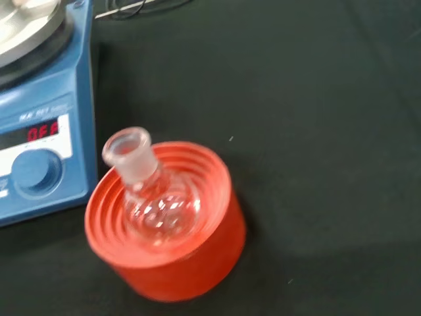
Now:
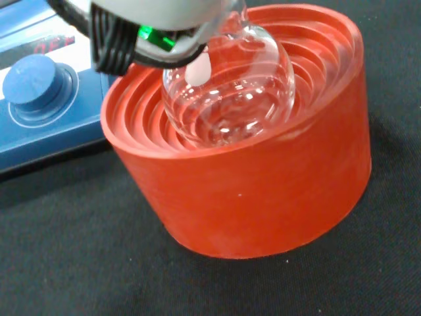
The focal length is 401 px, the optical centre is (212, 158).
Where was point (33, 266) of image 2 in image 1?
[42, 298]
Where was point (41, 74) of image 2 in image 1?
[38, 164]
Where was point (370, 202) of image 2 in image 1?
[239, 267]
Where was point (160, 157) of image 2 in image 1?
[121, 262]
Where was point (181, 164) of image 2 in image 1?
[132, 267]
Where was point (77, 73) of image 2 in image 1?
[62, 158]
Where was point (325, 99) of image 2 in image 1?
[205, 235]
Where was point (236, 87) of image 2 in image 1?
[165, 207]
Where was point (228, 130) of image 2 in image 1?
[161, 229]
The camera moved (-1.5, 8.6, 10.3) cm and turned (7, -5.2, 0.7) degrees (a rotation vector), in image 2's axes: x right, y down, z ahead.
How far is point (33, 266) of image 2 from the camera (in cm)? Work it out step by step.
Same point in image 1: (42, 298)
Lens distortion: small
Corrected for the turn = (42, 298) rotated by (-7, 5.2, -0.7) degrees = (78, 352)
Disparity in y = 352 − 266 = 86 px
Pixels from centre = 352 − 158 = 194 px
Depth = (focal length × move down − pixels from centre × move ahead) ÷ disparity = (401 × 8.6 − 194 × 10.3) ÷ 86 = (3448.6 − 1998.2) ÷ 86 = 1450.4 ÷ 86 = 16.9 cm
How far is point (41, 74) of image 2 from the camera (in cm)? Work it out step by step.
Same point in image 1: (38, 164)
Lens distortion: small
Corrected for the turn = (38, 164) rotated by (-7, 5.2, -0.7) degrees = (79, 214)
Disparity in y = 214 − 74 = 140 px
Pixels from centre = 214 − 158 = 56 px
Depth = (focal length × move down − pixels from centre × move ahead) ÷ disparity = (401 × 8.6 − 56 × 10.3) ÷ 140 = (3448.6 − 576.8) ÷ 140 = 2871.8 ÷ 140 = 20.5 cm
